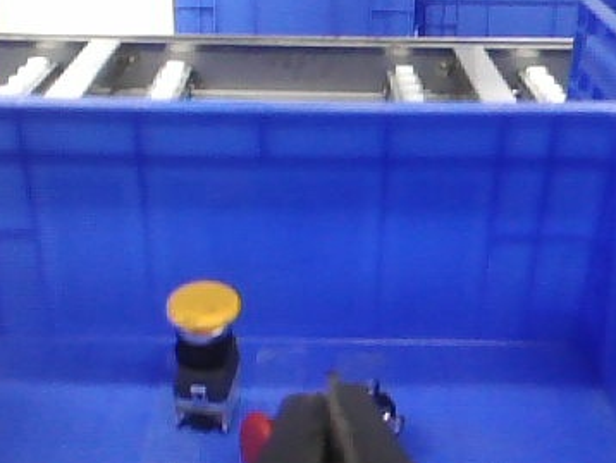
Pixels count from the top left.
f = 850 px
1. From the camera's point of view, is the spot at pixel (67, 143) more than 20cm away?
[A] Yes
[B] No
A
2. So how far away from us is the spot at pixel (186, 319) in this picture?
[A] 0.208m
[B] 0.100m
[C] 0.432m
C
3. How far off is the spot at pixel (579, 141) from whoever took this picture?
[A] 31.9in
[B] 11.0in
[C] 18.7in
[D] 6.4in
C
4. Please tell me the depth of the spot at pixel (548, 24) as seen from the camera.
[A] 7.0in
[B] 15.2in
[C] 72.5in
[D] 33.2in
C
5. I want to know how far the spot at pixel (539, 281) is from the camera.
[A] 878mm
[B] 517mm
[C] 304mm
B
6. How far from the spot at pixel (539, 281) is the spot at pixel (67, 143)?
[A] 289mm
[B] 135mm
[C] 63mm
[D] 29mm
A
